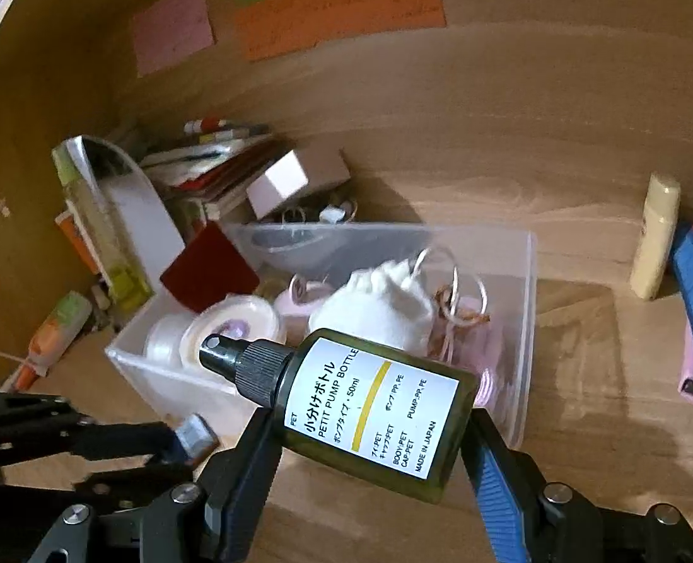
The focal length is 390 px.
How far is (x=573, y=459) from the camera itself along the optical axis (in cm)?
17.0

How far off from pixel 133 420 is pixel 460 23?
400 mm

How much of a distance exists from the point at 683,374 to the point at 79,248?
0.617m

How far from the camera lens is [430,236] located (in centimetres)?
25.7

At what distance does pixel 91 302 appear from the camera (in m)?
0.413

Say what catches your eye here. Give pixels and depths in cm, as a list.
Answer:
- white pouch [381,299]: 18.1 cm
- dark green pump bottle [367,406]: 9.0 cm
- pink box [289,183]: 31.8 cm
- cream tube [656,236]: 21.3 cm
- white file stand [135,205]: 34.2 cm

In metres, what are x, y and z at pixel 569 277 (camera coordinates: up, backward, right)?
(0.007, -0.290, 0.187)

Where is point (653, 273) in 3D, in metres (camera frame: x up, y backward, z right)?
(0.013, -0.228, 0.231)

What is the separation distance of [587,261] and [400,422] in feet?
0.974

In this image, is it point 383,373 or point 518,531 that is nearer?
point 518,531

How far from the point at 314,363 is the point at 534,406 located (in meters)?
0.169

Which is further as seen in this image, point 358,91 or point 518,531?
point 358,91

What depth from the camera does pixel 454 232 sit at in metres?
0.248

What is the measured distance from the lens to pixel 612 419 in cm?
18.0

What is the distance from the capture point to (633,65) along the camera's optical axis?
193 millimetres

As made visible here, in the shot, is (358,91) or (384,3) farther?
(358,91)

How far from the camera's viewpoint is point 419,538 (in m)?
0.160

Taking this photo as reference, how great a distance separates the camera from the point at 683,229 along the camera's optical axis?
0.692ft
